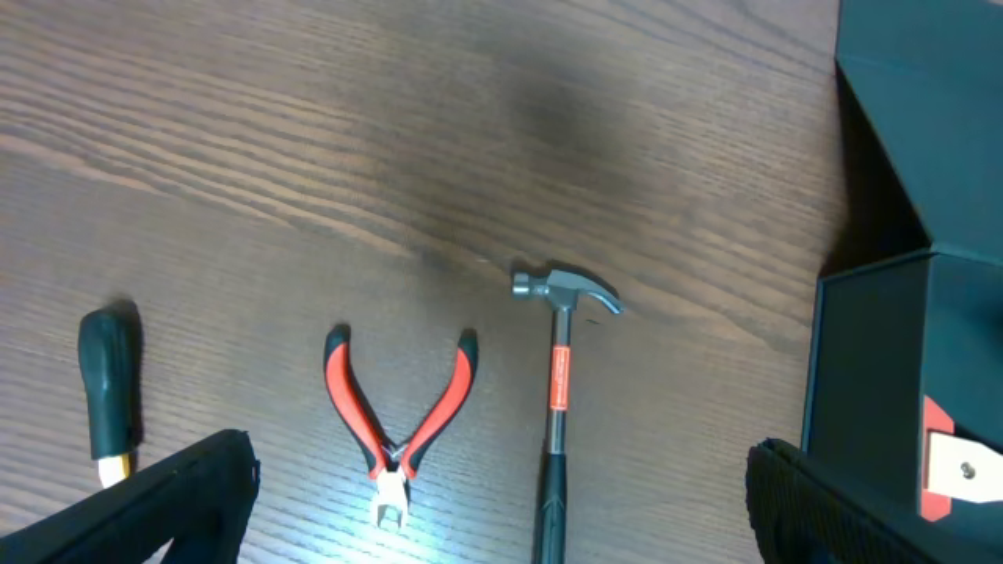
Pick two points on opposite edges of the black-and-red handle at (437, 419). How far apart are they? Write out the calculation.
Physical size ≈ 8.0 cm
Edge pixels: (409, 476), (476, 343)
Size in the image = √((476 − 409)² + (476 − 343)²) = 149 px
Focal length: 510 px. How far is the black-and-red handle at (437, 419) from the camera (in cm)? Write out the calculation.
Distance from the camera = focal length × physical size ÷ size in the image = 510 × 8.0 ÷ 149 = 27.4 cm
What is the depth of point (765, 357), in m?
0.311
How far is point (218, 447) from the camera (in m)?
0.084
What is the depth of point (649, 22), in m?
0.346
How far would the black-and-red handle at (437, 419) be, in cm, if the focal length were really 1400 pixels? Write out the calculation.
Distance from the camera = focal length × physical size ÷ size in the image = 1400 × 8.0 ÷ 149 = 75.2 cm
